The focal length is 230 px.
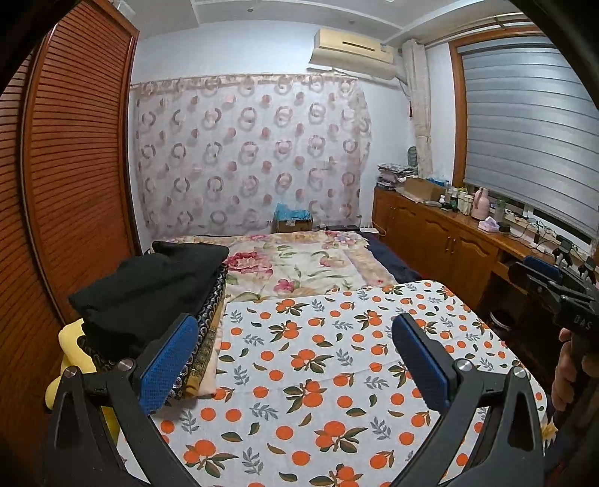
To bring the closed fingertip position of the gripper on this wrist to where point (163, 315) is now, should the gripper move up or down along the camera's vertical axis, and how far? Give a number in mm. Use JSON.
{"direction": "down", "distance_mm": 41}

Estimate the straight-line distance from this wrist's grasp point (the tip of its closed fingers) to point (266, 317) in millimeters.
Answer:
291

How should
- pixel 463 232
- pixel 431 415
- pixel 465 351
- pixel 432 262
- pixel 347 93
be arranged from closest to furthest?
pixel 431 415 < pixel 465 351 < pixel 463 232 < pixel 432 262 < pixel 347 93

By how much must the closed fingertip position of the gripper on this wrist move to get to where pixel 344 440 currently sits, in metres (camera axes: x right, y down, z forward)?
(0.061, 0.185, 0.068)

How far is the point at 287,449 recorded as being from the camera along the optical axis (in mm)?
190

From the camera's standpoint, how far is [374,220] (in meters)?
2.261

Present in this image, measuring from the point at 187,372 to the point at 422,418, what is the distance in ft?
1.006

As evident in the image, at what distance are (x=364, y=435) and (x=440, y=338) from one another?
239mm

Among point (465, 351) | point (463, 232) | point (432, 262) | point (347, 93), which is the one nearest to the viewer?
point (465, 351)

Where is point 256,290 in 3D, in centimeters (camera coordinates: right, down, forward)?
(-14.7, 15.6, 91.1)

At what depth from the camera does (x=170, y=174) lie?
5.737ft

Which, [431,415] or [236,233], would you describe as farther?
[236,233]

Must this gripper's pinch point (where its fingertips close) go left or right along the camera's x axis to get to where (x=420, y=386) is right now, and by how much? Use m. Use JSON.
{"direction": "right", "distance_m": 0.051}

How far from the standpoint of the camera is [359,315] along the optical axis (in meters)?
0.413

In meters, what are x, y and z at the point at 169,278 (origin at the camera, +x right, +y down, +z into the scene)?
(-0.165, 0.036, 0.275)

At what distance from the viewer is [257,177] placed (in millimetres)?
1944

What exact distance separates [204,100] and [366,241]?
5.662 feet

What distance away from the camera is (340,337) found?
36.3 cm

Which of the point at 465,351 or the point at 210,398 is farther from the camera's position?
the point at 465,351

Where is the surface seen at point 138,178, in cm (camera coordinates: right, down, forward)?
(-140.4, -66.5, 168.6)

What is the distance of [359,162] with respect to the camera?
2.003 meters

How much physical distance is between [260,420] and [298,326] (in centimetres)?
18.7

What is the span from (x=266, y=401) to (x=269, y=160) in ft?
6.357

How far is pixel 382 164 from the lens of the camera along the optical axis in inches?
79.18

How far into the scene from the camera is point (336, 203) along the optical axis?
2.141 meters

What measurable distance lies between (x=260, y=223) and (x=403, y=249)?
130.0 cm

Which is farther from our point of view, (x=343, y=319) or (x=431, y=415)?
(x=343, y=319)
